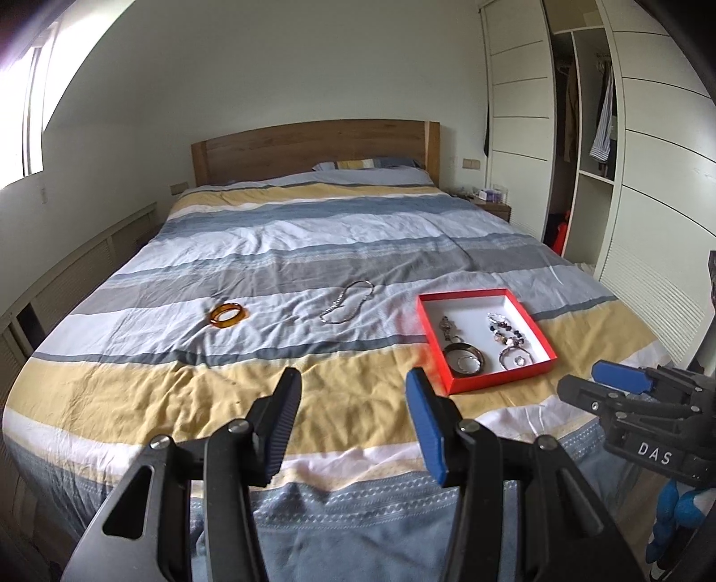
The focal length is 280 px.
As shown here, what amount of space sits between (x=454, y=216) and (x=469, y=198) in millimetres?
997

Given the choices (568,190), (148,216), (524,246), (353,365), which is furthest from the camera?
(148,216)

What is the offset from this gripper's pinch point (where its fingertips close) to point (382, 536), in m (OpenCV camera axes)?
(0.027, 0.183, 0.054)

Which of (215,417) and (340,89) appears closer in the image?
(215,417)

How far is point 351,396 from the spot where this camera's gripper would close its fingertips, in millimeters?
245

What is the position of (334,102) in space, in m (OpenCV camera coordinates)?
(-0.142, -1.427, 1.598)

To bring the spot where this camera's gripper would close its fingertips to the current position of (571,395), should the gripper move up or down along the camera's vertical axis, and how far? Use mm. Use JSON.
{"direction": "down", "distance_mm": 26}

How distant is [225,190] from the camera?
146.8cm

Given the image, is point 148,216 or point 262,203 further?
point 148,216

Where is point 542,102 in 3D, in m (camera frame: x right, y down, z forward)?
(1.209, -1.278, 1.090)

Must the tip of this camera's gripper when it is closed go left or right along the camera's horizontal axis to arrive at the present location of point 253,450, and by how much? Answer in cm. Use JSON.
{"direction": "left", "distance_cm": 3.0}

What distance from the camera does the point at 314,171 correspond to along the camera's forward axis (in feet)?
5.279

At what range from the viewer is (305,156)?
1.734 meters

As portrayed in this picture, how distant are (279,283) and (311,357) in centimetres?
26.1

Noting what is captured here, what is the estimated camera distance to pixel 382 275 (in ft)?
2.141

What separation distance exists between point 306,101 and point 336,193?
86.5 cm

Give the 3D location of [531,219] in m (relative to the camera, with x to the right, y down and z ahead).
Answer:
(1.228, -0.567, 1.548)

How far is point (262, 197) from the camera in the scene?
1431 millimetres

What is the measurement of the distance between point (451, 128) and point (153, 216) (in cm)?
252.4

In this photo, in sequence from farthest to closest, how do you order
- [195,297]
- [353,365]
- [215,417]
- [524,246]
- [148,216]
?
[148,216] → [524,246] → [195,297] → [353,365] → [215,417]

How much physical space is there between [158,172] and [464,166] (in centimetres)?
251.1

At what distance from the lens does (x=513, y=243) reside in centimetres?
80.5

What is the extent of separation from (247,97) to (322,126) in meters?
0.624

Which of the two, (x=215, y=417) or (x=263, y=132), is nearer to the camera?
(x=215, y=417)

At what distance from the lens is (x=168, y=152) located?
155.2cm

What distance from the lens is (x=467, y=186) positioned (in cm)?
204.2

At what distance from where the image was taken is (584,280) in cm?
58.5
